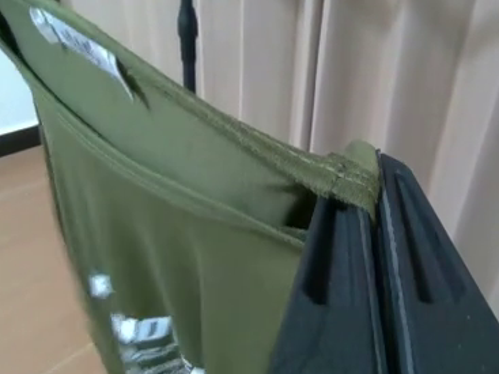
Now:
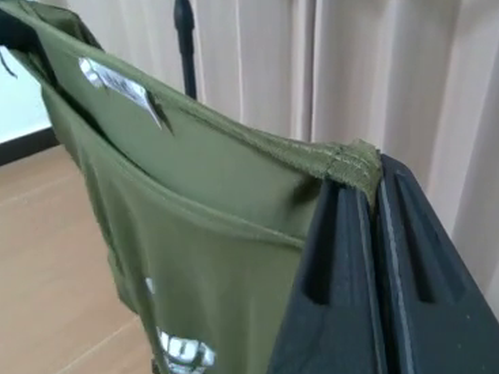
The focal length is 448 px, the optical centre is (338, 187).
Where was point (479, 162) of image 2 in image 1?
[478, 187]
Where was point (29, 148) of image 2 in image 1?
[23, 143]
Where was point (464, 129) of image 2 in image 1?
[465, 153]
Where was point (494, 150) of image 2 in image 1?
[494, 176]
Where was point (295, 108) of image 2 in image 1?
[295, 121]
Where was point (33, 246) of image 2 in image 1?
[19, 245]
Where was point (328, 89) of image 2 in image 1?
[329, 104]
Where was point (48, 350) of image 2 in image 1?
[27, 354]
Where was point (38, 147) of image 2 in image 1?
[31, 143]
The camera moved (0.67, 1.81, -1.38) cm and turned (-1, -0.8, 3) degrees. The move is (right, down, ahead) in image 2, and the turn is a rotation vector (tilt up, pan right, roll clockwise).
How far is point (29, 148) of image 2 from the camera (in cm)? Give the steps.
Same point in image 1: (23, 143)
Lens distortion: too large to triangulate
Estimated depth ≈ 168.9 cm
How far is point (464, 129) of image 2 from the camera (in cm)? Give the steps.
Same point in image 1: (465, 153)
Lens distortion: small
With the camera's turn undone = (465, 153) rotated by (1, 0.8, -3) degrees = (470, 138)
Disparity in y = 138 − 129 = 9 px, too small to triangulate
Estimated depth ≈ 81.7 cm
